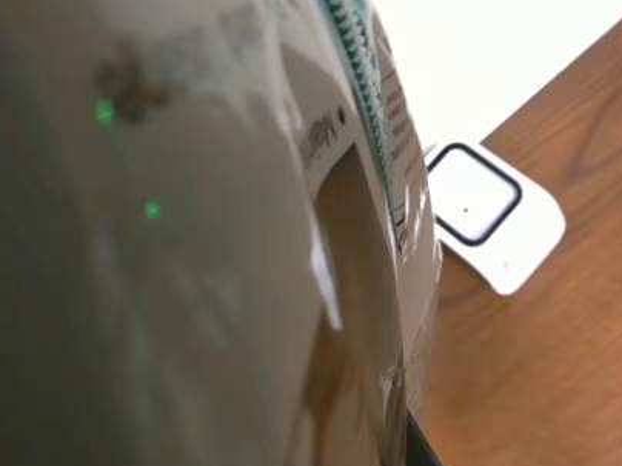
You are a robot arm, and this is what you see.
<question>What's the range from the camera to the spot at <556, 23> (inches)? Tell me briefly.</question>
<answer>The estimated depth of the spot at <556, 23> from the camera is 19.0 in.</answer>
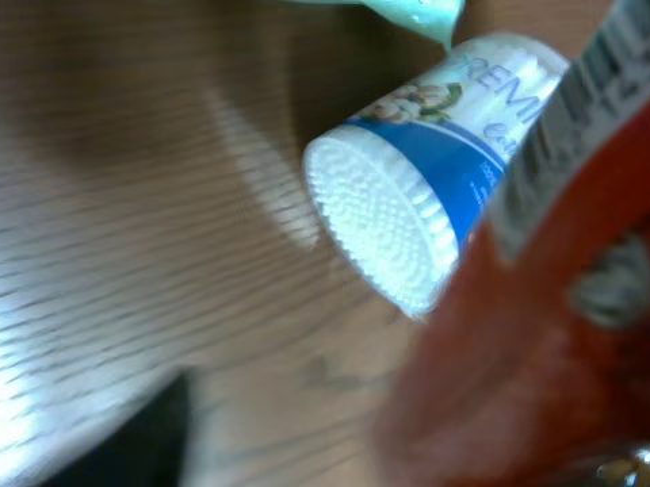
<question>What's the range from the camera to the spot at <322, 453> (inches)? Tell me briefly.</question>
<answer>The estimated depth of the spot at <322, 453> from the camera is 9.9 in.</answer>
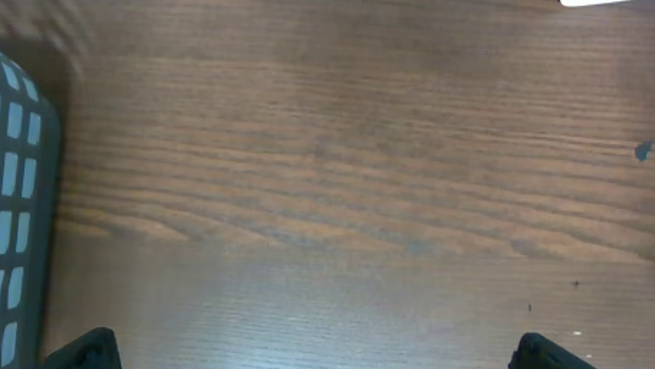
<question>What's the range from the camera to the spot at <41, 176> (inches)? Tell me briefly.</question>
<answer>The estimated depth of the spot at <41, 176> from the camera is 12.9 in.</answer>
